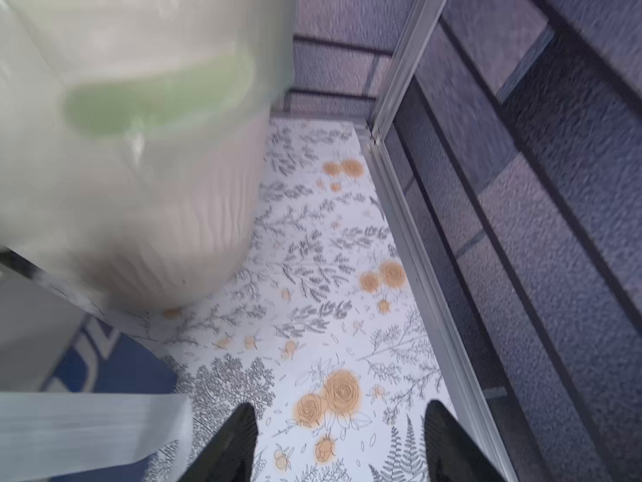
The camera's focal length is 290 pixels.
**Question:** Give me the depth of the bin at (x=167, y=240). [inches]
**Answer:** 8.9

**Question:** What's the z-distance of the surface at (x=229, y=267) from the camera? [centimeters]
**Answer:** 34.3

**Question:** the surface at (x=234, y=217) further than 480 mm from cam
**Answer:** No.

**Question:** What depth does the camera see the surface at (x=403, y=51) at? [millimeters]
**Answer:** 522

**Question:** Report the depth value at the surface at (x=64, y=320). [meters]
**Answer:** 0.147

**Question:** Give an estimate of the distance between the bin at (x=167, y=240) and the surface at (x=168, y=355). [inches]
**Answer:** 6.1

